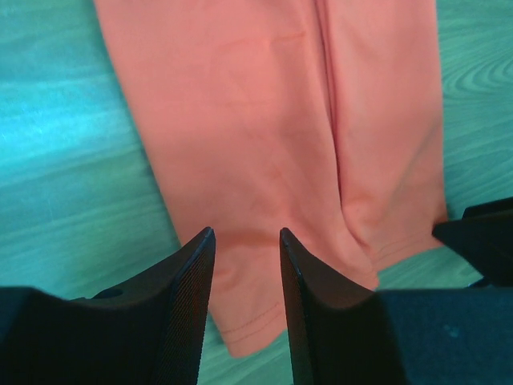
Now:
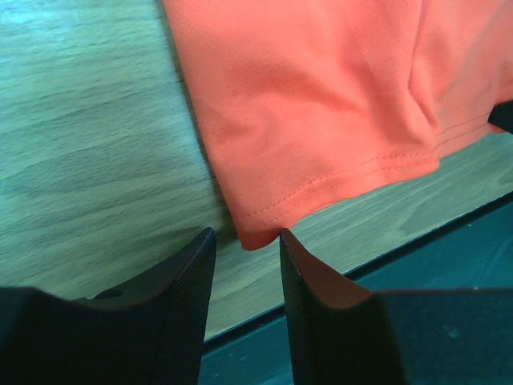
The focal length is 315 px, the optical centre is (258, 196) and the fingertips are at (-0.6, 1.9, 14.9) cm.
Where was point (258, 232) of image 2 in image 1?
[238, 343]
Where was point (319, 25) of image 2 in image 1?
[272, 200]
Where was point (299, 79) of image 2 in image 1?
[258, 234]
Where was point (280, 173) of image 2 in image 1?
[251, 299]
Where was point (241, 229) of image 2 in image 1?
[228, 341]
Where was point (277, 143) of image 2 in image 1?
[247, 279]
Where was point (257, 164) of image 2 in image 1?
[235, 294]
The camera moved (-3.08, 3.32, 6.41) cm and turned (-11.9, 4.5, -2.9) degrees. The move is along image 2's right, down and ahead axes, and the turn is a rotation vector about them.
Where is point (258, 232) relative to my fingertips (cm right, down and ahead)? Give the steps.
In image 1: (238, 343)
Lens distortion: small
Corrected for the turn = (238, 343) rotated by (11.9, -4.5, 2.9) degrees = (210, 269)
Disparity in x = 210 - 258 = -48 px
Pixels from centre = 210 - 258 = -48 px
Depth = (focal length · move right - pixels from centre · move ahead) / disparity = (315 · (-3.08) - (-48) · 6.41) / (-48) = (-970.2 - (-307.68)) / (-48) = -662.52 / (-48) = 13.8 cm
Right of the camera = (x - centre x) · depth / focal length = (258 - 258) · 13.8 / 315 = 0.0 cm
Down from the camera = (y - centre y) · depth / focal length = (232 - 196) · 13.8 / 315 = 1.6 cm
From the fingertips = (right, down, depth) - fingertips = (0.0, 1.6, 13.8) - (-0.6, 1.9, 14.9) = (0.6, -0.3, -1.1) cm
Would the fingertips close on that exact spot? maybe
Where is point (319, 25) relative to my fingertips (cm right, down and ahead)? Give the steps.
In image 1: (272, 200)
Lens distortion: small
Corrected for the turn = (272, 200) rotated by (11.9, -4.5, 2.9) degrees = (249, 134)
Disparity in y = 134 - 25 = 109 px
Pixels from centre = 134 - 196 = -62 px
Depth = (focal length · move down - pixels from centre · move ahead) / disparity = (315 · 3.32 - (-62) · 6.41) / 109 = (1045.8 - (-397.42)) / 109 = 1443.22 / 109 = 13.2 cm
Right of the camera = (x - centre x) · depth / focal length = (319 - 258) · 13.2 / 315 = 2.6 cm
Down from the camera = (y - centre y) · depth / focal length = (25 - 196) · 13.2 / 315 = -7.2 cm
From the fingertips = (right, down, depth) - fingertips = (2.6, -7.2, 13.2) - (-0.6, 1.9, 14.9) = (3.2, -9.1, -1.7) cm
Would the fingertips close on that exact spot? no
